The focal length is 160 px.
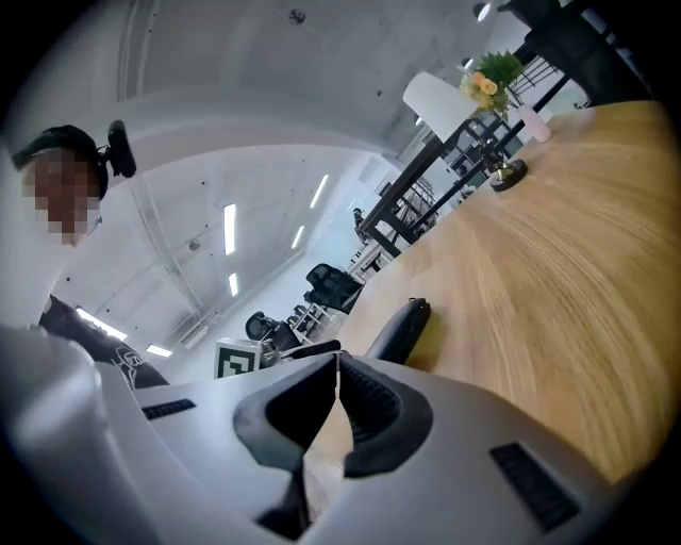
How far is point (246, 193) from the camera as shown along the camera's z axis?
2.927 meters

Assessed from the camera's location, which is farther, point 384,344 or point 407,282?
point 407,282

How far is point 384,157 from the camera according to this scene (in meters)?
4.140

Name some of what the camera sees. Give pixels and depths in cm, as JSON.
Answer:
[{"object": "handset", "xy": [399, 333], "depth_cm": 26.0}]

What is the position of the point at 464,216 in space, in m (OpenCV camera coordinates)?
(0.398, -0.182, 0.423)

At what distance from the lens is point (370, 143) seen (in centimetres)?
286.5

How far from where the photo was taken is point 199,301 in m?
3.509

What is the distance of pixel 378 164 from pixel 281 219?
11.254 ft

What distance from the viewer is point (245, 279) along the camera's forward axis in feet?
16.078

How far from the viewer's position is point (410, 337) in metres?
0.259

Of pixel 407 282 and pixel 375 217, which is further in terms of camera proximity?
pixel 375 217

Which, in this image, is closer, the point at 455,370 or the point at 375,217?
the point at 455,370

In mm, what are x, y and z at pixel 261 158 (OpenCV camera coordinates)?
(-1559, -2294, 2608)

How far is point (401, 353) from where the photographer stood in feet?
0.824

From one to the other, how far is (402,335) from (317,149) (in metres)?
4.893

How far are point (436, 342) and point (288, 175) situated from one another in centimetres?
447.6

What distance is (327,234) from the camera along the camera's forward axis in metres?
5.554

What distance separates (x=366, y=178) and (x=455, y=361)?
5434mm
